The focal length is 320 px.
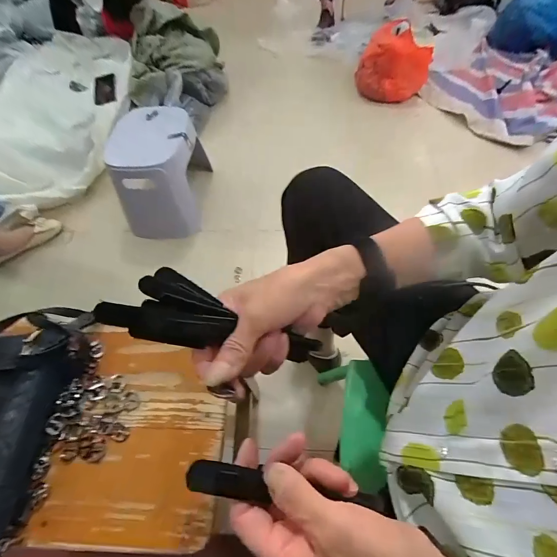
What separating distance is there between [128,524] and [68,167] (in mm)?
1167

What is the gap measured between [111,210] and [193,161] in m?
0.327

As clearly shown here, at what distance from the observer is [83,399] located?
0.353m

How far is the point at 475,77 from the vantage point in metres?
1.389

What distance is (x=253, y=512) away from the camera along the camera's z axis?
0.197 m

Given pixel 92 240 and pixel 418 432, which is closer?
pixel 418 432

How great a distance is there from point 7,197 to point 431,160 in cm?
160.0

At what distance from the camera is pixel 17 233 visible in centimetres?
96.0

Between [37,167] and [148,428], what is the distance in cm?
110.5

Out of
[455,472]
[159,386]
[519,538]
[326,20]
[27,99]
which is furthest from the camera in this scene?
[326,20]

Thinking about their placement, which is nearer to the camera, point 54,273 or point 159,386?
point 159,386

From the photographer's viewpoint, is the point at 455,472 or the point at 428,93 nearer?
the point at 455,472

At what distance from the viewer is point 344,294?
0.272 m

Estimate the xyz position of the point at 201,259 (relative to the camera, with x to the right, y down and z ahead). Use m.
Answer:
(-0.255, -0.063, 1.051)

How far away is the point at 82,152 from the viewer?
1.145m

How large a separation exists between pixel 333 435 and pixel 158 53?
1.392 m

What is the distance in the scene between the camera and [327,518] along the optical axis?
17.2cm

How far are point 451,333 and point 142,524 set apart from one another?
35.8 cm

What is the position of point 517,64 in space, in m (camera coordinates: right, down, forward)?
(1.036, -0.929, 1.379)

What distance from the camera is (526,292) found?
249 mm

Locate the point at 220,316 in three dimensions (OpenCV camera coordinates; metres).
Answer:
(-0.045, 0.029, 0.246)

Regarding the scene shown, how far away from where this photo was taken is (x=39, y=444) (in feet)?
1.088

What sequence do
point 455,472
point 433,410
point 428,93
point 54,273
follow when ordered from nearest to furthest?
point 455,472 < point 433,410 < point 54,273 < point 428,93
